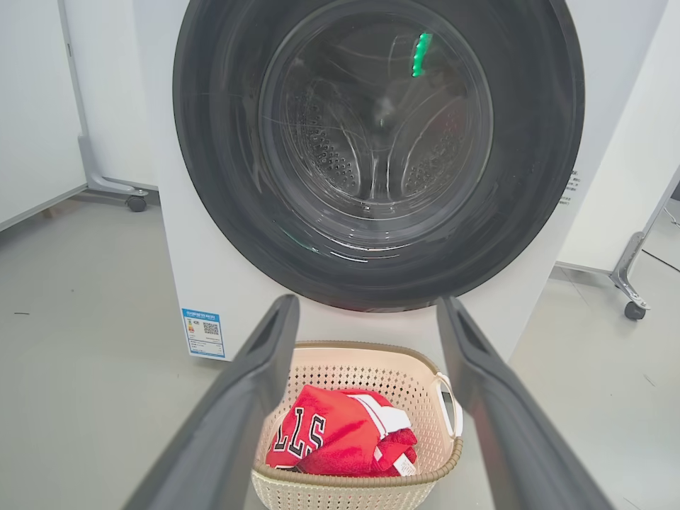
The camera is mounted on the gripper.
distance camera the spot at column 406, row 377 In this image, the depth of the spot at column 406, row 377 is roughly 51.4 cm.
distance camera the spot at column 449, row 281 In this image, the depth of the spot at column 449, row 281 is roughly 45.1 cm.
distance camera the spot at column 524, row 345 In this image, the depth of the spot at column 524, row 345 is roughly 78.7 cm.
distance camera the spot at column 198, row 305 In this image, the depth of the spot at column 198, row 305 is roughly 58.1 cm.
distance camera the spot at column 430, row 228 In this image, the depth of the spot at column 430, row 228 is roughly 46.9 cm.
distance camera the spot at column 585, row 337 In this image, the depth of the spot at column 585, row 337 is roughly 85.2 cm.
